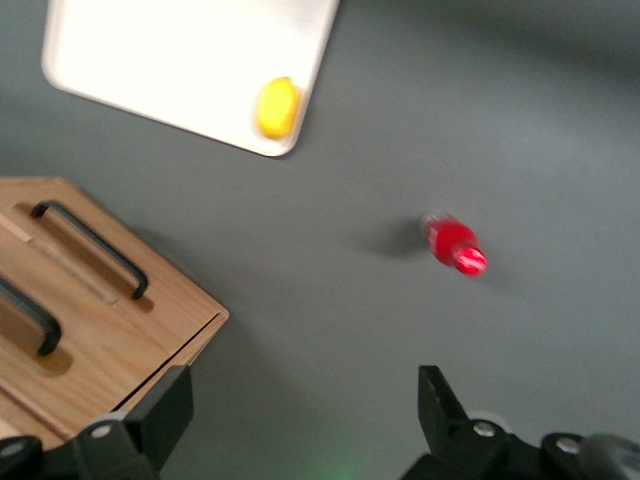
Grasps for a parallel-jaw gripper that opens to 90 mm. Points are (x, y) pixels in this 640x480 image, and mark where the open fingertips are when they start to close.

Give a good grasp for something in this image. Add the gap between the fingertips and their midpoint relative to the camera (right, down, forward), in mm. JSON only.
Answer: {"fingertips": [[445, 271], [482, 237]], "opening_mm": 51, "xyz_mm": [147, 15, 406]}

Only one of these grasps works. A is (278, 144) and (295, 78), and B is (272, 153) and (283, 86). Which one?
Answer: A

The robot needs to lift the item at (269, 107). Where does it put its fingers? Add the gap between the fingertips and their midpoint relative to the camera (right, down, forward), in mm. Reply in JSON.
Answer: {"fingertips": [[256, 102], [304, 118]], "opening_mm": 70, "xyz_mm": [-61, -179, 529]}

